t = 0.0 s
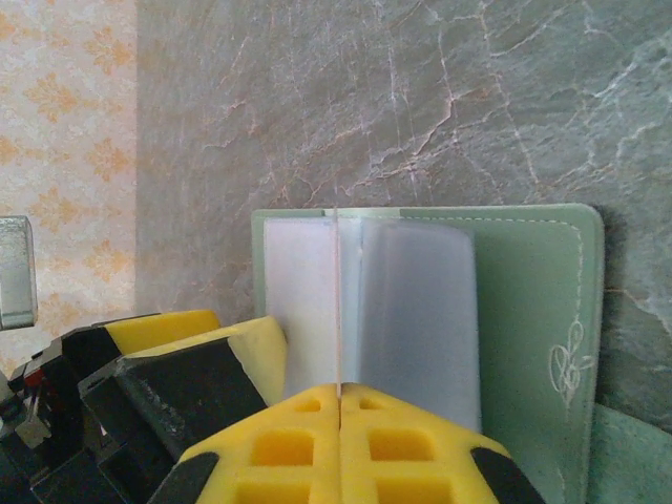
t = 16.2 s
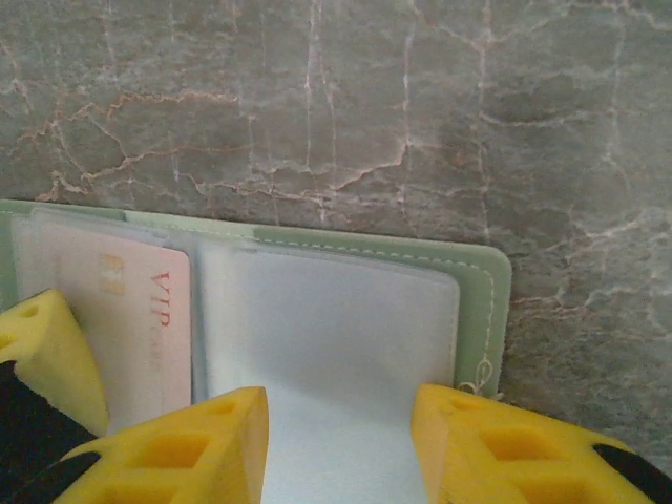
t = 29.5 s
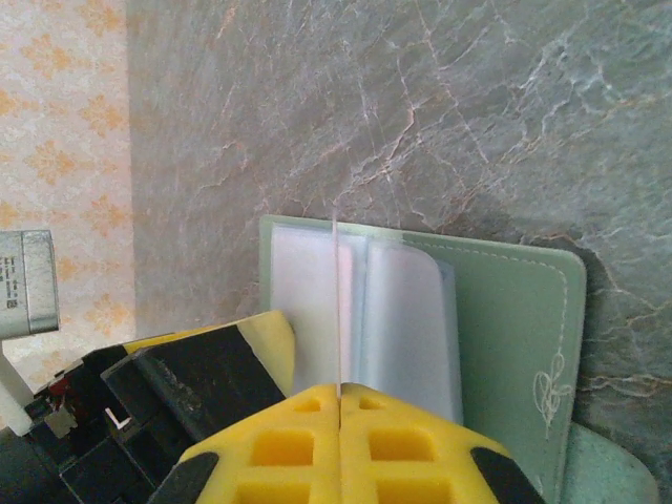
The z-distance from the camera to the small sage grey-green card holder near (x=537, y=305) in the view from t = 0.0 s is 9.6 cm.
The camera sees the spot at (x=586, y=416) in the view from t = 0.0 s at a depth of 8.7 cm.
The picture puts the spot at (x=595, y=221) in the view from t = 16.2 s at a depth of 7.6 cm.
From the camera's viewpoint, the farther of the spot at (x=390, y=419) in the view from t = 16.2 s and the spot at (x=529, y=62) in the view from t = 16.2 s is the spot at (x=390, y=419) in the view from t = 16.2 s.
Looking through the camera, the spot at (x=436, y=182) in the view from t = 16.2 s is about 8.5 cm away.
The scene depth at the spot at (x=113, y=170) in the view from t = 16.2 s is 11.4 cm.
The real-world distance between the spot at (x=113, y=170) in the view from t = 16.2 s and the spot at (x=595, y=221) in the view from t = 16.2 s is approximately 11.9 cm.
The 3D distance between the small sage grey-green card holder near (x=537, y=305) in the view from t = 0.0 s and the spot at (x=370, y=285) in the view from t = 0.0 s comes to 4.2 cm.
